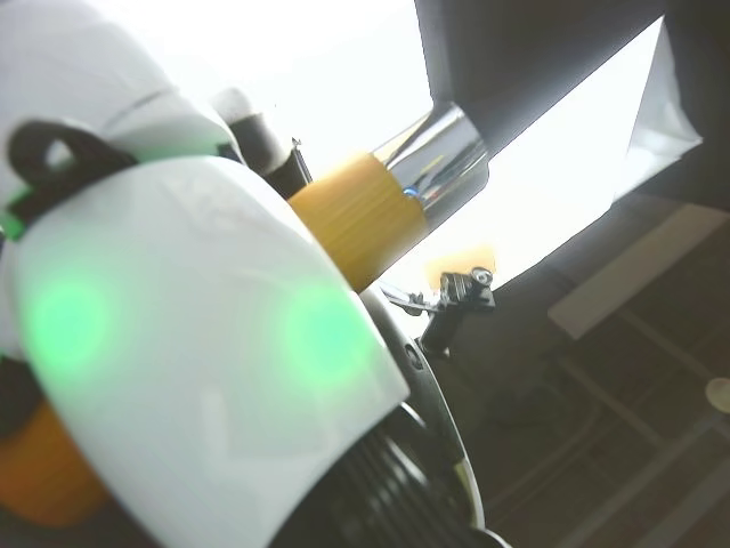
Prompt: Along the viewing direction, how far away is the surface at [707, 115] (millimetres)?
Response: That's 538 millimetres.

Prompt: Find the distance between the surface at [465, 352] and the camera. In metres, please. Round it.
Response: 1.98 metres from the camera.

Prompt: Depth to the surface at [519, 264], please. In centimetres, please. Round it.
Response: 65 centimetres from the camera.

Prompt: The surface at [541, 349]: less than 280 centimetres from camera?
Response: yes

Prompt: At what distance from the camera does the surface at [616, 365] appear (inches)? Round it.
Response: The camera is 70 inches from the surface at [616, 365].

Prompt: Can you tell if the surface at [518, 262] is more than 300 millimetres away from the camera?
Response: yes

